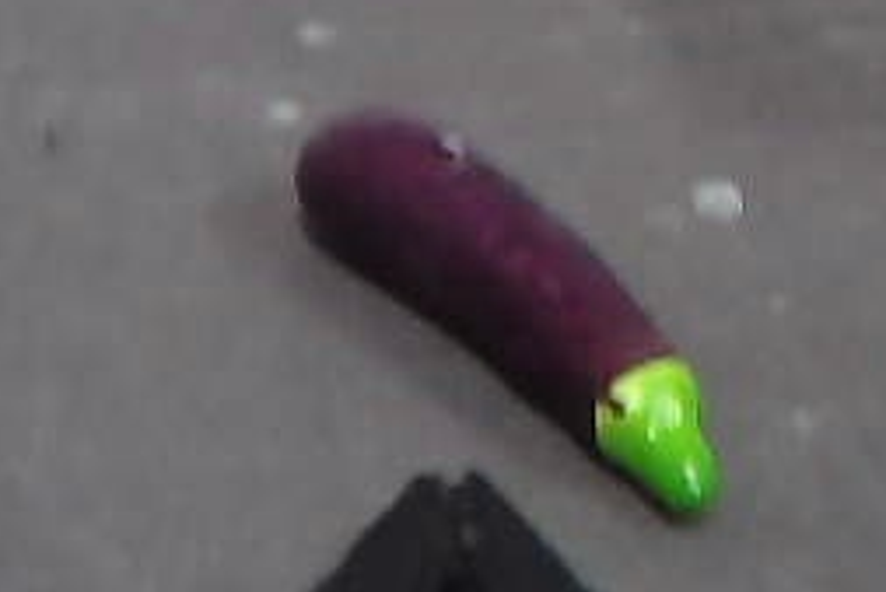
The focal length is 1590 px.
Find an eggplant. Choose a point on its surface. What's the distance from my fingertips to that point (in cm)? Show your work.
Where the fingertips would meet: at (459, 588), depth: about 12.3 cm
Eggplant: at (393, 187), depth: about 41.2 cm
Forward = object depth - fingertip depth = 41.2 - 12.3 = 28.9 cm
Right of the fingertips: about -1.5 cm
Down from the fingertips: about -3.5 cm
Distance = sqrt(forward^2 + right^2 + down^2) = sqrt(28.9^2 + (-1.5)^2 + (-3.5)^2) = 29.1 cm
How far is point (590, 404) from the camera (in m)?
0.358
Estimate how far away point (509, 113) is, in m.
0.533
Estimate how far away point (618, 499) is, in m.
0.355
